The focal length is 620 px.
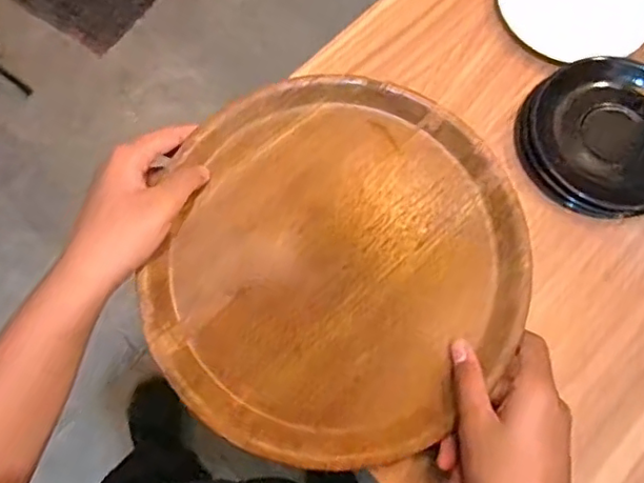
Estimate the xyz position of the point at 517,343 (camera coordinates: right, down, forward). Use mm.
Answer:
(145, 74, 464)

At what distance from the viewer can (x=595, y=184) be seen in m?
0.52

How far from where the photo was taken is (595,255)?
0.52m

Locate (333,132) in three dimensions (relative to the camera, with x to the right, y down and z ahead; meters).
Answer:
(0.009, -0.091, 0.502)

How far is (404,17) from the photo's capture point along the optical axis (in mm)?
590

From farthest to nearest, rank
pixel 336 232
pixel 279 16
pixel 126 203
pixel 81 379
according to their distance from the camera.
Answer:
pixel 279 16, pixel 81 379, pixel 336 232, pixel 126 203

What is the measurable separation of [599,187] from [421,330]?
20.2 cm

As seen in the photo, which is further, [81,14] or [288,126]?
[81,14]

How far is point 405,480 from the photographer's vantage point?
0.47m

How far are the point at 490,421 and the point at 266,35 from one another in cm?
155.9

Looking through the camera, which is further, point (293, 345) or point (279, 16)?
point (279, 16)

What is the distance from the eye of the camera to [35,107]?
1.74m

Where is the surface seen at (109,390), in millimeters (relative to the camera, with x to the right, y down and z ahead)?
(-475, 330, 1442)

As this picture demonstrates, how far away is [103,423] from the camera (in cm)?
143.7

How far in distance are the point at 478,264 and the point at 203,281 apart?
0.702 ft

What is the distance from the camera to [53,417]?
442 mm

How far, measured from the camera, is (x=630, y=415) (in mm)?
483

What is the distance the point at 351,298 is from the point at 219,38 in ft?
4.93

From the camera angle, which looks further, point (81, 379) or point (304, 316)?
point (81, 379)

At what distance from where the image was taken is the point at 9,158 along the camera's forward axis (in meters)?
1.76

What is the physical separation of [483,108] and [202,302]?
305 mm

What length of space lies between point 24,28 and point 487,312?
1.72 metres

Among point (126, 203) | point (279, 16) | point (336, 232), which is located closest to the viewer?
point (126, 203)
